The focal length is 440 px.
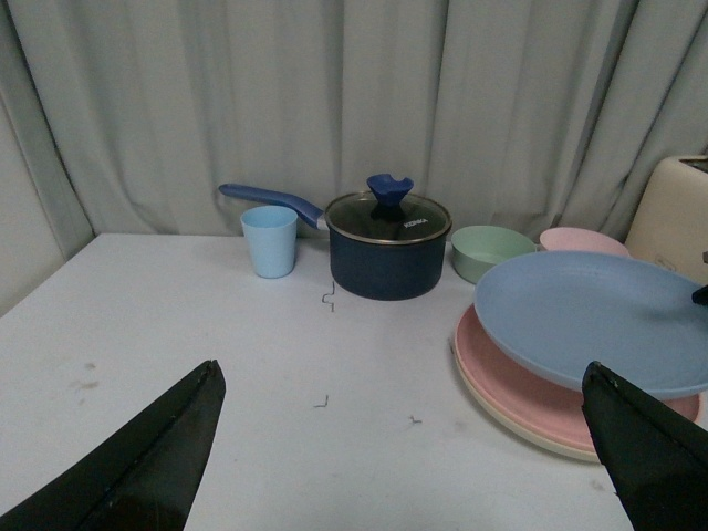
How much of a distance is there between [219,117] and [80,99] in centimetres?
17.8

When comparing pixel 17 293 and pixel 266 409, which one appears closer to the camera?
pixel 266 409

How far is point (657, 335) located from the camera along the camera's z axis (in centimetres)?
40.9

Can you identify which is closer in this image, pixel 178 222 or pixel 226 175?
pixel 226 175

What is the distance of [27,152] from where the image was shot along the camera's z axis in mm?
568

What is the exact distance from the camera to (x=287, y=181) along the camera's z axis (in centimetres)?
65.2

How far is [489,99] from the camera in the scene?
1.877ft

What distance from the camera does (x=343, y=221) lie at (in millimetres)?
574

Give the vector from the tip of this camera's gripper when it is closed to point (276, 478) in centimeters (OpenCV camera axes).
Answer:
(-7.2, 14.7, 25.6)

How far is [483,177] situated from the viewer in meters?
0.643

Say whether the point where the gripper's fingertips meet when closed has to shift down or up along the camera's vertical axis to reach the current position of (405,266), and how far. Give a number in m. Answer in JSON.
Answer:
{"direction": "up", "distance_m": 0.028}

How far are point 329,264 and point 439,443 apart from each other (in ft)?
1.085

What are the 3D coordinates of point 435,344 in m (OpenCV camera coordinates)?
(0.092, 0.083, 0.503)

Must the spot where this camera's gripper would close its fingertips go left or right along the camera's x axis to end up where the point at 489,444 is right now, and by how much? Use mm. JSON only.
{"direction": "right", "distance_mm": 111}

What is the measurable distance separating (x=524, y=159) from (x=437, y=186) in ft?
0.426

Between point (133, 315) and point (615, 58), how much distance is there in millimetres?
691

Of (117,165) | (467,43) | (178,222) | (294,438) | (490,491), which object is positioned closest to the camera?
(490,491)

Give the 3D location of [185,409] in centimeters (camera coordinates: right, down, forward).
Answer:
(-3.1, 2.6, 8.2)

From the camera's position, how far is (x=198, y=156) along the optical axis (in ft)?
2.044

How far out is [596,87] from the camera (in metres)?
0.577

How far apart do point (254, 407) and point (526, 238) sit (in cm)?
44.8

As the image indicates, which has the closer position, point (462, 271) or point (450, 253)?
point (462, 271)

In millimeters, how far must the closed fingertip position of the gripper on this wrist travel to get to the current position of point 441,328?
441

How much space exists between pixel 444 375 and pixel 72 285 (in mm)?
501

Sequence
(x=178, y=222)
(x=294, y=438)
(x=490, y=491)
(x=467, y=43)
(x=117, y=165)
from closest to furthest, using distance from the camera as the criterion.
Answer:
(x=490, y=491) → (x=294, y=438) → (x=467, y=43) → (x=117, y=165) → (x=178, y=222)

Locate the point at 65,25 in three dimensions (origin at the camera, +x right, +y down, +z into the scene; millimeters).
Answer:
(-346, -295, 525)

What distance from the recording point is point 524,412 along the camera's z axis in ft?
1.300
